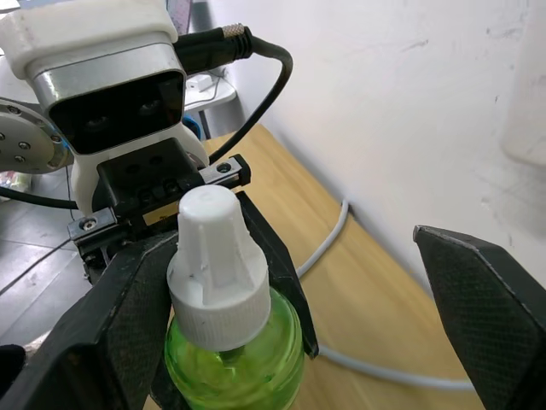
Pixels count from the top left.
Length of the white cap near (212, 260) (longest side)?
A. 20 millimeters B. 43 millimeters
B. 43 millimeters
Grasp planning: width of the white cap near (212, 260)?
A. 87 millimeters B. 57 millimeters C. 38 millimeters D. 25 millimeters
D. 25 millimeters
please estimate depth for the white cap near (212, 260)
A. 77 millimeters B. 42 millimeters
A. 77 millimeters
